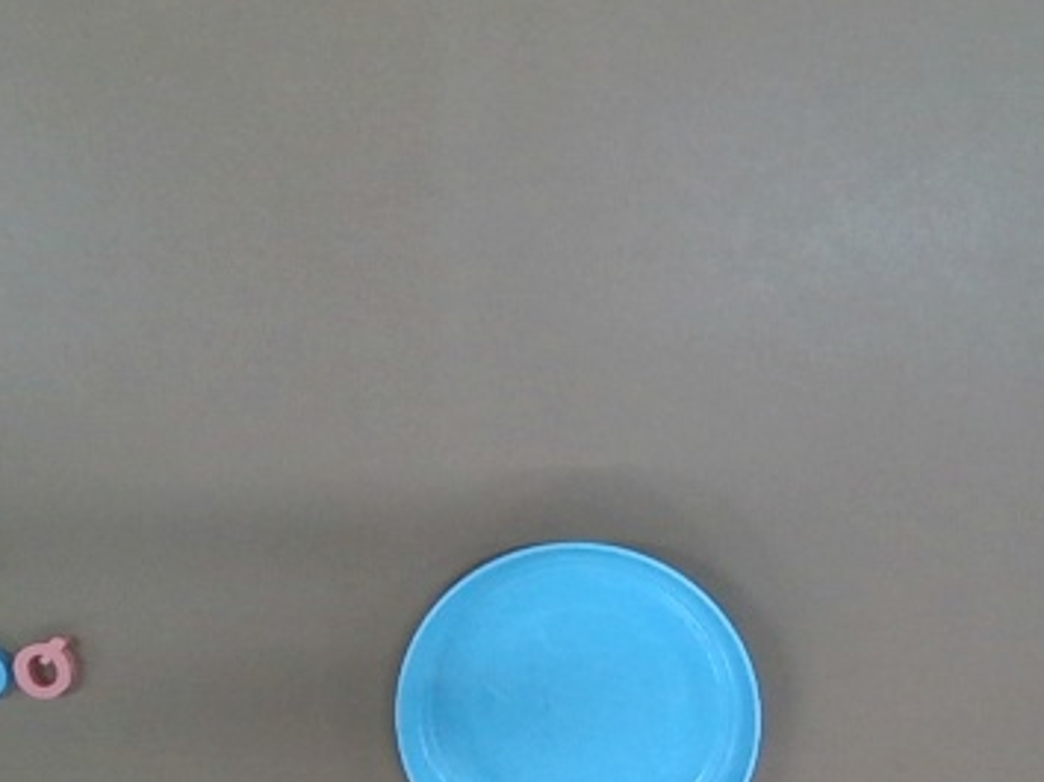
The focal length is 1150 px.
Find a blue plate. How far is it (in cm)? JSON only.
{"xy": [573, 697], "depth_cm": 63.5}
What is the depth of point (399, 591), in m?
0.632
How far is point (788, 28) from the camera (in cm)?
57.2
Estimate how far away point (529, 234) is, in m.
0.595
